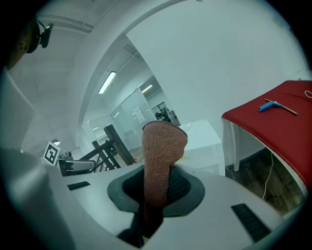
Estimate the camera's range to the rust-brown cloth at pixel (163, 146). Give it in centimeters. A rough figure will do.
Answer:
about 8 centimeters
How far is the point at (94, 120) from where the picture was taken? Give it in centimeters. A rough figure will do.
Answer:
about 322 centimeters
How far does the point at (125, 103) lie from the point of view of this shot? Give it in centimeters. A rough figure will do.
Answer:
about 325 centimeters
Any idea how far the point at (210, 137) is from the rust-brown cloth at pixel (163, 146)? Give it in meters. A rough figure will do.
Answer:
about 0.25 meters
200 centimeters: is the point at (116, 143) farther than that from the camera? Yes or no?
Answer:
no
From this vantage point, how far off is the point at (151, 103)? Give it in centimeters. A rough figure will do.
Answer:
about 614 centimeters
